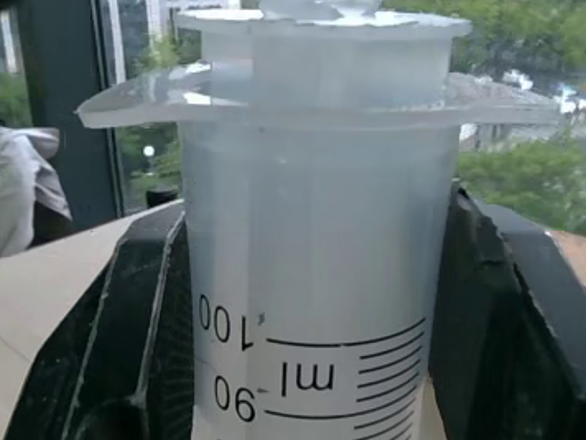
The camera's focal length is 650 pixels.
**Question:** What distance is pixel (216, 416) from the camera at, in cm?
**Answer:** approximately 9 cm

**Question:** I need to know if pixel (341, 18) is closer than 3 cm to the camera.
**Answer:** nope

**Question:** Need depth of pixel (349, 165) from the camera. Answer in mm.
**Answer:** approximately 76 mm

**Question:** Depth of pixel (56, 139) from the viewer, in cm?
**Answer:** approximately 87 cm

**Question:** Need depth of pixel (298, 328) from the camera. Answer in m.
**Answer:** approximately 0.08 m

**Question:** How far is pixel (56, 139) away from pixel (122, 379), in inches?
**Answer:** approximately 35 in

